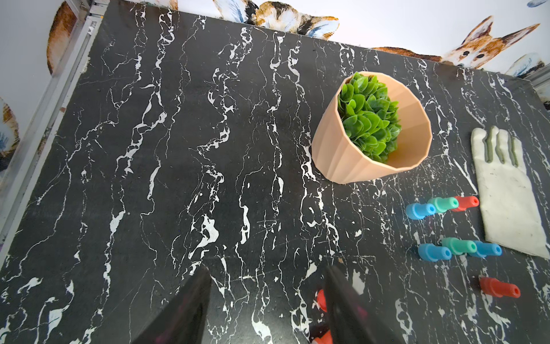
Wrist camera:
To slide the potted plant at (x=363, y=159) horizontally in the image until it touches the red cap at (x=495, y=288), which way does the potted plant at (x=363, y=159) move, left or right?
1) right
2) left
1)

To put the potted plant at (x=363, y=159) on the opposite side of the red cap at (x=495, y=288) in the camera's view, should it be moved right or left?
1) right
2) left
1)

